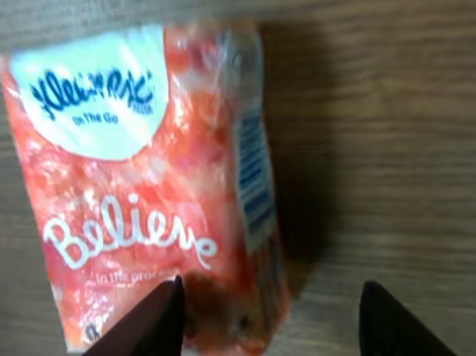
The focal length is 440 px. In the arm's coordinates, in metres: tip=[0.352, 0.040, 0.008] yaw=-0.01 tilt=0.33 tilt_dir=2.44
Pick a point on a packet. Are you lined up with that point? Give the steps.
Packet: pixel (134, 100)
Spot straight below the gripper: (269, 302)
Gap right in the image: about -0.024 m
Gap up in the image: about 0.044 m
Image right, in the arm's axes = (cos(yaw), sin(yaw)) = (cos(-0.01), sin(-0.01)) = (1.000, -0.010)
Image up, in the arm's axes = (-sin(yaw), cos(yaw)) = (0.010, 1.000)
Move = gap right * image right + gap up * image up = -0.024 * (1.000, -0.010) + 0.044 * (0.010, 1.000) = (-0.024, 0.044) m
Target = tip + move = (0.352, 0.040) + (-0.024, 0.044) = (0.328, 0.084) m
Length of the move = sqrt((-0.024)^2 + 0.044^2) = 0.050 m
Lined up (within 0.02 m)? 0.050 >= 0.02, so no
